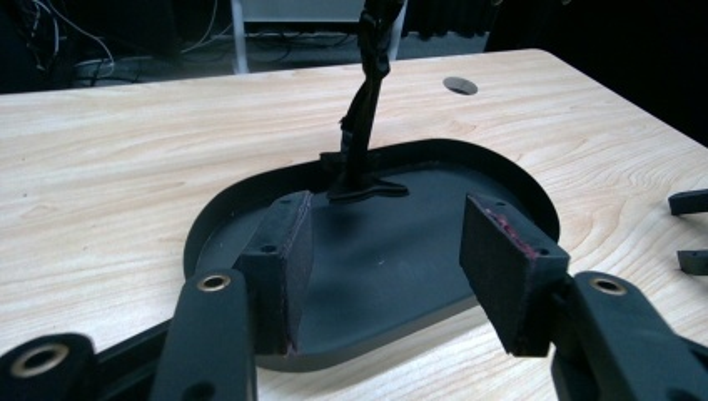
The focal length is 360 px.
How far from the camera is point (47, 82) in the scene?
1255 mm

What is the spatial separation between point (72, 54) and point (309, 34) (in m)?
1.10

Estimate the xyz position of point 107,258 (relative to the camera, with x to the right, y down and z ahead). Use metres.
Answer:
(-0.175, 0.040, 0.255)

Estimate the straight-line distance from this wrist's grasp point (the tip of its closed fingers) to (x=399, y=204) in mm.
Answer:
214

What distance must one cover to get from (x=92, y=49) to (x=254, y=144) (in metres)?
1.69

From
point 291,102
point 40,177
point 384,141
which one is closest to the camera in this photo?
point 40,177

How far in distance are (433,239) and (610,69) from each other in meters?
1.06

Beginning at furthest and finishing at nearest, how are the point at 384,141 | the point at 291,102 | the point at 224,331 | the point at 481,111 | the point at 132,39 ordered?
the point at 132,39 > the point at 481,111 > the point at 291,102 > the point at 384,141 > the point at 224,331

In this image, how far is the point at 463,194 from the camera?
34.5cm

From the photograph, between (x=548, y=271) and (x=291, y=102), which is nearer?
(x=548, y=271)

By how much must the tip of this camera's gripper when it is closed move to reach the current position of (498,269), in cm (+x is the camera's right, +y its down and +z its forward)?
(2.4, 0.9, -2.9)

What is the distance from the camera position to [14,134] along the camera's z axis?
325mm

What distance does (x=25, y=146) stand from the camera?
31.7cm

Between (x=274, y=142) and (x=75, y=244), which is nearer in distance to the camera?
(x=75, y=244)

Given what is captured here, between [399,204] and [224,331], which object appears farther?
[399,204]

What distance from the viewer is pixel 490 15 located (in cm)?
225.7

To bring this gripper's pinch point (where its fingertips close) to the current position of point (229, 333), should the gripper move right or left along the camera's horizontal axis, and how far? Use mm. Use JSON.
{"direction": "left", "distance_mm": 29}

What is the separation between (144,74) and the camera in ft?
5.13

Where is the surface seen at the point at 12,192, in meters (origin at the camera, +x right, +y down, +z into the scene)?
(-0.268, -0.006, 0.282)

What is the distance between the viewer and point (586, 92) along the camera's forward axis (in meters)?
0.54

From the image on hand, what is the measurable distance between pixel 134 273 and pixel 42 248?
70 millimetres

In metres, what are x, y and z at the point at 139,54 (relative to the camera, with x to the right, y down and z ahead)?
(-0.963, -0.657, 1.611)

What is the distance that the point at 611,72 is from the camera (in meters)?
1.02

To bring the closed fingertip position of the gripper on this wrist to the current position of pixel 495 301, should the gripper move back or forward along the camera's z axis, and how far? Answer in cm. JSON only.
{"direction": "back", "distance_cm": 2.8}

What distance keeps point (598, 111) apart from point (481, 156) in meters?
0.28

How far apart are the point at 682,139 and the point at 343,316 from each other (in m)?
0.53

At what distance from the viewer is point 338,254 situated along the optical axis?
0.28 meters
